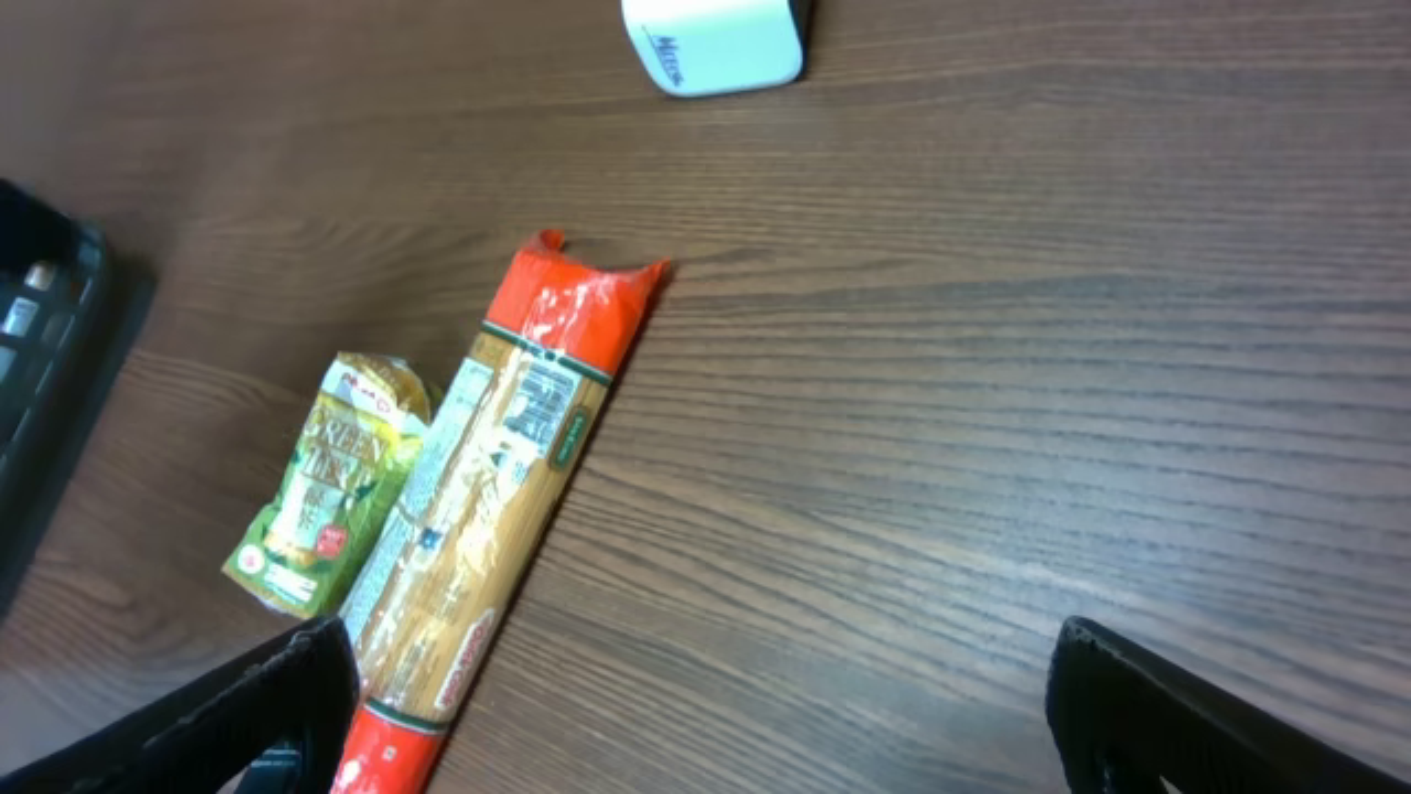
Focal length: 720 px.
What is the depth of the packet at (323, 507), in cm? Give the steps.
Actual size ≈ 13.9 cm
Edges: (271, 607), (400, 363)
Apparent size = √((400 − 271)² + (607 − 363)²) = 276 px
Distance from the camera = focal length × actual size / apparent size = 720 × 13.9 / 276 = 36.3 cm
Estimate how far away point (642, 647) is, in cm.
31.8
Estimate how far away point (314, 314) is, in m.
0.49
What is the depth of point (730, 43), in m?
0.36
